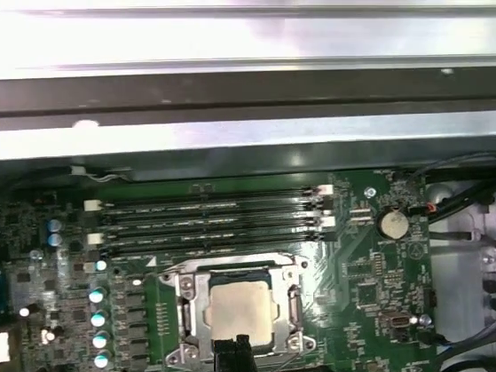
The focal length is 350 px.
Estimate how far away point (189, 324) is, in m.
0.228
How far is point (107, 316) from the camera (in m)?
0.228
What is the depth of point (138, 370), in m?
0.230
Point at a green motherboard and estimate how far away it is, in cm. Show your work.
Location: (128, 274)
Opposite edges: (9, 303), (433, 292)
Size in the image = √((433 − 9)² + (303 − 292)²) = 424 px
Real size ≈ 28.9 cm
Depth = focal length × real size / size in the image = 350 × 28.9 / 424 = 23.9 cm
